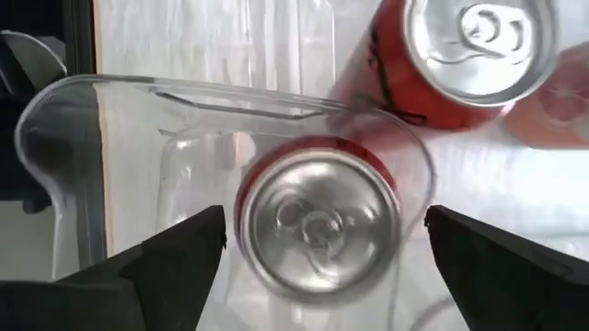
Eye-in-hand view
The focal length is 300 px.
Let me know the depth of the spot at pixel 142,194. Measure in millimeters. ~238 millimeters
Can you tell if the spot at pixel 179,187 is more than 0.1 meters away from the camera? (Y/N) Y
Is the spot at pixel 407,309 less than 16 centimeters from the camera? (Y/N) N
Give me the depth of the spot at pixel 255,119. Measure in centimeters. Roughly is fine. ~23 centimeters
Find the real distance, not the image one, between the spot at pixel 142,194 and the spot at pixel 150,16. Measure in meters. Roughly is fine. ~0.14 meters
